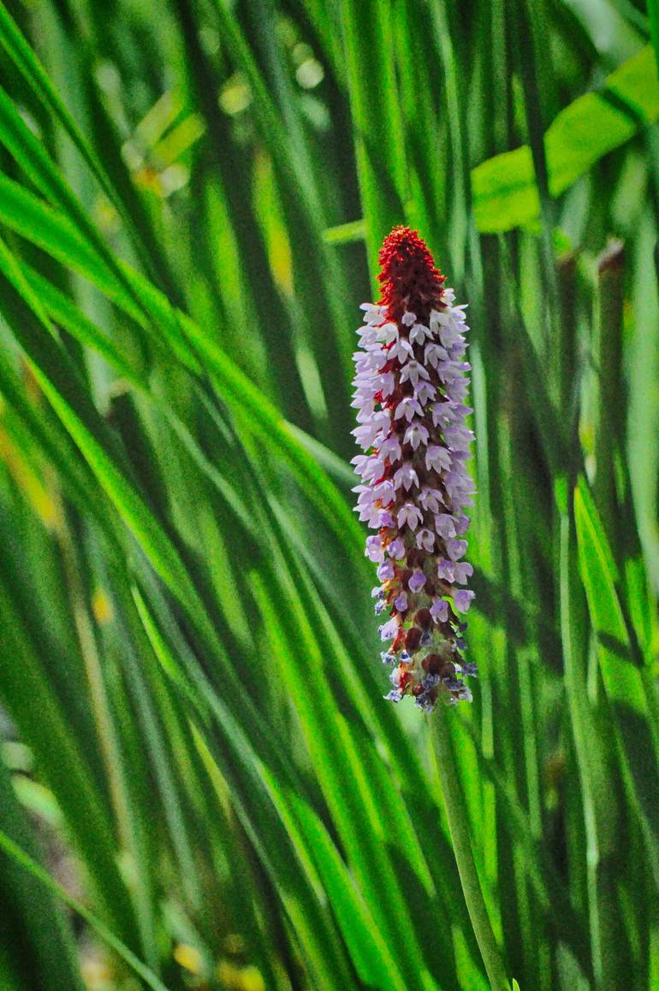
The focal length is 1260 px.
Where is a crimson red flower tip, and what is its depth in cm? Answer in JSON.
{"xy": [408, 274], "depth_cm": 26.3}
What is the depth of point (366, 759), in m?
0.317
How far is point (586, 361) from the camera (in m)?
0.346
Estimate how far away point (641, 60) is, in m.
0.338
